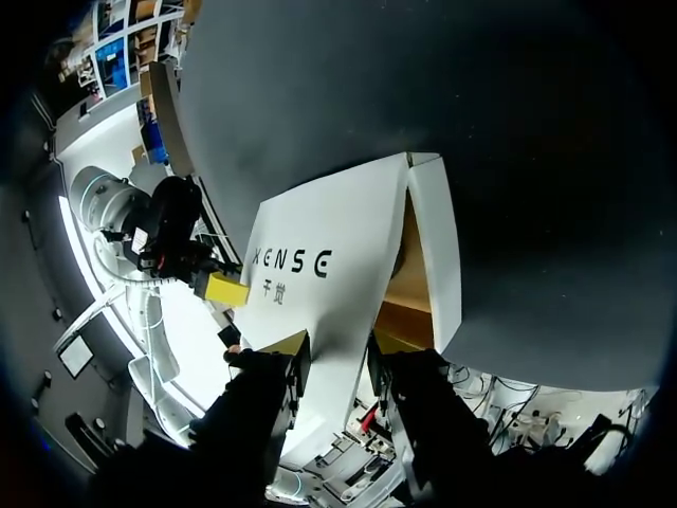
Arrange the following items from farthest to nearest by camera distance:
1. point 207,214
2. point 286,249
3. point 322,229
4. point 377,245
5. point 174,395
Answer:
point 174,395, point 207,214, point 286,249, point 322,229, point 377,245

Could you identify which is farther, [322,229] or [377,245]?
[322,229]

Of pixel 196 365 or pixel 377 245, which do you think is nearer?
pixel 377 245

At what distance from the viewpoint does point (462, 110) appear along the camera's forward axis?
3.60 inches

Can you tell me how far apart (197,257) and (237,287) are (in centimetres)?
8.7

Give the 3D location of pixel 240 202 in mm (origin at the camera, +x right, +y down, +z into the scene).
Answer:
(-204, -105, 411)

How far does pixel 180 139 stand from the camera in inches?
48.91

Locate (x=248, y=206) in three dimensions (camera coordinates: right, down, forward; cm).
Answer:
(-17.7, -9.1, 39.2)

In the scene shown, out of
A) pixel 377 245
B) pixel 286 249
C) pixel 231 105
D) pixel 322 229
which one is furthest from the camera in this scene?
pixel 231 105

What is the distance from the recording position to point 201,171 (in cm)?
56.6

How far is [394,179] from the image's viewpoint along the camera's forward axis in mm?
101

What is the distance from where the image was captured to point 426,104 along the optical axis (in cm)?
10.4

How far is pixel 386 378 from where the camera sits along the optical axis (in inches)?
2.99

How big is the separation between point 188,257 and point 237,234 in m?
0.36

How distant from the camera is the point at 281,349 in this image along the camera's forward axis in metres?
0.09

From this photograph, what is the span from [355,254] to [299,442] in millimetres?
4987

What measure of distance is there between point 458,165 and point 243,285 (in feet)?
0.67

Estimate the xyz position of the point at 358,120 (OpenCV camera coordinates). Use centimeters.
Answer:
(1.3, -10.0, 14.4)

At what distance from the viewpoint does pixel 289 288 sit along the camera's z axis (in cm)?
15.1

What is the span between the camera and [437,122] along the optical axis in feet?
0.35

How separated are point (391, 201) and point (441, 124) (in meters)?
0.06

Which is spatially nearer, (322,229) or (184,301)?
(322,229)
